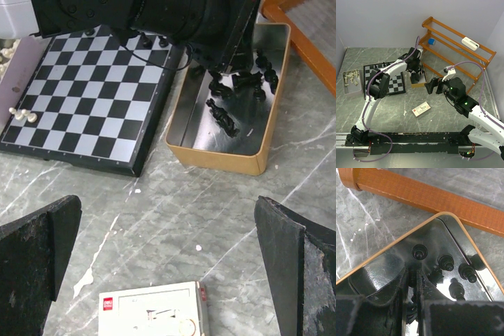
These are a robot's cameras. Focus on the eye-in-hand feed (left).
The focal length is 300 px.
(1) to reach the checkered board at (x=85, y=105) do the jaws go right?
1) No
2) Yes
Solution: 1
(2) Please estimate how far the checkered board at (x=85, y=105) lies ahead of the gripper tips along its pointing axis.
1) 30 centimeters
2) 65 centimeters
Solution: 1
